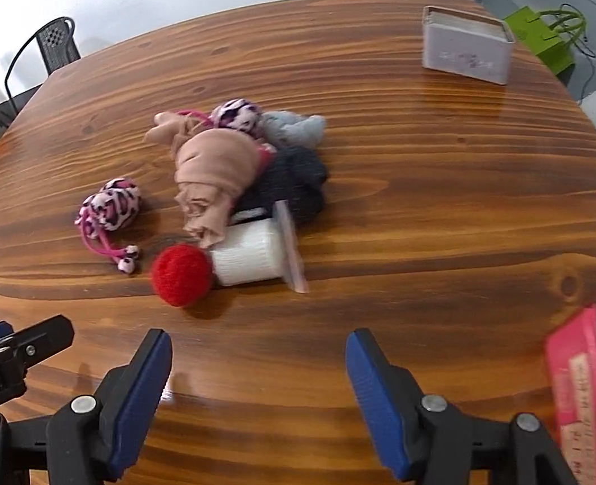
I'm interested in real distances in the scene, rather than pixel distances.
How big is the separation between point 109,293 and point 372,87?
331 mm

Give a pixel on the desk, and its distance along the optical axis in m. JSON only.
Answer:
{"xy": [406, 211], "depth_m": 0.253}

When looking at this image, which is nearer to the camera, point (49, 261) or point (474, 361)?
point (474, 361)

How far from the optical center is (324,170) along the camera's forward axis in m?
0.23

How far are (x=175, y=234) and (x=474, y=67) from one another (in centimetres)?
37.1

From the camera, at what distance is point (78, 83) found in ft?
1.70

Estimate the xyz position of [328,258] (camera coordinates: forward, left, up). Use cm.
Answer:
(24.0, -2.1, -1.1)

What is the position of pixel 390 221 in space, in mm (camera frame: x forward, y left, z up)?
(250, -69, 16)

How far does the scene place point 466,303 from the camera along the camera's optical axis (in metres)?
0.21

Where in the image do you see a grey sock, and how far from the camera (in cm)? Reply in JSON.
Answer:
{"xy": [293, 129], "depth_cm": 26.9}

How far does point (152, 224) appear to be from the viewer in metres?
0.28

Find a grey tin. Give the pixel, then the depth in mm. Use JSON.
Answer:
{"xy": [465, 45], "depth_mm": 311}

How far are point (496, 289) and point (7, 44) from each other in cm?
302.0

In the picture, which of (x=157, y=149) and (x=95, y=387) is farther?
(x=157, y=149)

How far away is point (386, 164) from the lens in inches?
11.07

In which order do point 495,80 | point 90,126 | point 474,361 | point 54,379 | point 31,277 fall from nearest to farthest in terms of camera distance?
point 474,361 < point 54,379 < point 31,277 < point 495,80 < point 90,126

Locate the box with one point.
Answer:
(572, 403)

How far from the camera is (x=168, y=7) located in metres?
1.52

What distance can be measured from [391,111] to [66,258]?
13.76 inches

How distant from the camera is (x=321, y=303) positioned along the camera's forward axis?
0.22 meters

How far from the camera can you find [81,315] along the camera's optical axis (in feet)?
0.79
